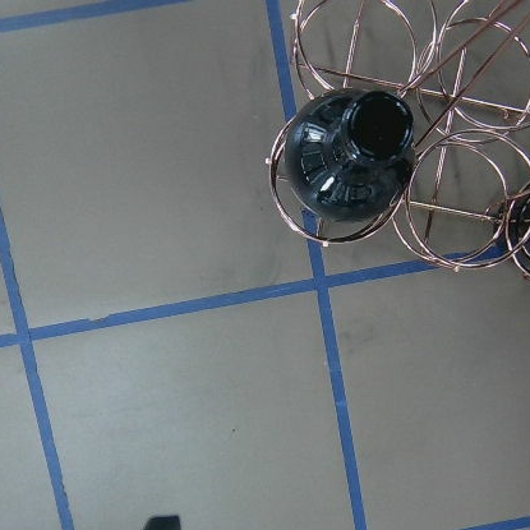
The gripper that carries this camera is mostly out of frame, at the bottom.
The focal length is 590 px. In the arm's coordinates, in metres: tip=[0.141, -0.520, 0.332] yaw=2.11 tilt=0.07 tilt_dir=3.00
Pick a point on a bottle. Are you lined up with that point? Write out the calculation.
Bottle: pixel (350, 152)
Spot straight below the gripper: (311, 354)
Gap right in the picture: about 0.008 m
Gap up in the picture: about 0.113 m
Picture right, in the arm's axes = (cos(yaw), sin(yaw)) = (cos(2.11), sin(2.11)) = (-0.513, 0.858)
Picture up, in the arm's axes = (-sin(yaw), cos(yaw)) = (-0.858, -0.513)
Move = gap right * picture right + gap up * picture up = 0.008 * (-0.513, 0.858) + 0.113 * (-0.858, -0.513) = (-0.101, -0.051) m
Goal = tip + move = (0.141, -0.520) + (-0.101, -0.051) = (0.040, -0.571) m
Length of the move = sqrt((-0.101)^2 + (-0.051)^2) = 0.113 m
Lined up (within 0.02 m)? 0.113 >= 0.02, so no
